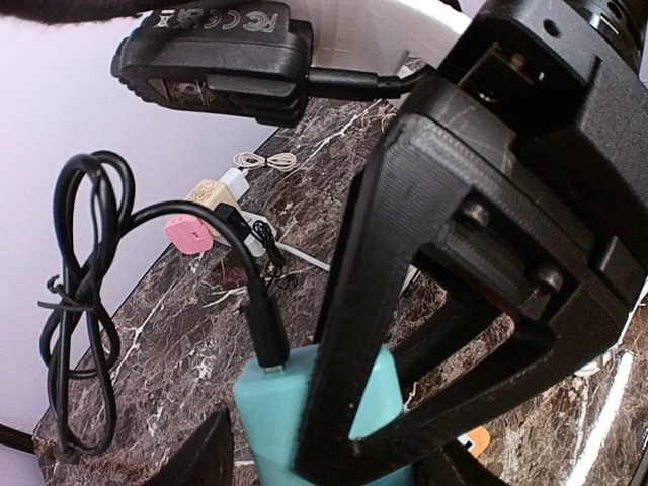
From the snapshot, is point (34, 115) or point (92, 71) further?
point (92, 71)

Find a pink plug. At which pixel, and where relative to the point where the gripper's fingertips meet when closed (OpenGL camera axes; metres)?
(189, 233), offset (-0.177, 0.069, -0.371)

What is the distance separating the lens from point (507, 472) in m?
0.223

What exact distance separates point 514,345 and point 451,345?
3.6 centimetres

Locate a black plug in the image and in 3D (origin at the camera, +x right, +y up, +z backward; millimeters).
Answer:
(266, 339), at (-11, -22, -79)

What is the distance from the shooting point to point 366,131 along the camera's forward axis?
55.6 centimetres

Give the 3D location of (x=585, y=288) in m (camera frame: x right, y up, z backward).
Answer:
(0.050, -0.008, -0.051)

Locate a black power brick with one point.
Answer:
(213, 56)

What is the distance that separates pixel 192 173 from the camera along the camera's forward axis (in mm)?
602

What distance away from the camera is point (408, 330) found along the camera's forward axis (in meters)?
0.340

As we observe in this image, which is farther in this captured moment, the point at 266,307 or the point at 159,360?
the point at 159,360

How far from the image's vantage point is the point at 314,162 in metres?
0.557

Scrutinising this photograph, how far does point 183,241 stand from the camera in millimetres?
474

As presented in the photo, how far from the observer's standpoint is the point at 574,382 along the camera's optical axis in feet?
0.787

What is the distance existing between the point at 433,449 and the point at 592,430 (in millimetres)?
286

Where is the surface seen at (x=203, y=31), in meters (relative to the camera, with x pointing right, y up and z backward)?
(-0.026, 0.050, -0.068)

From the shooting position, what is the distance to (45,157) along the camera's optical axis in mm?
401

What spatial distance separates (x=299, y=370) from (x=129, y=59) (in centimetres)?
8.6

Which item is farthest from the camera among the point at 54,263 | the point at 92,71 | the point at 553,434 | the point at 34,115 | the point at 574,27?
the point at 54,263

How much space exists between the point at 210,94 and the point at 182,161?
1.804 ft
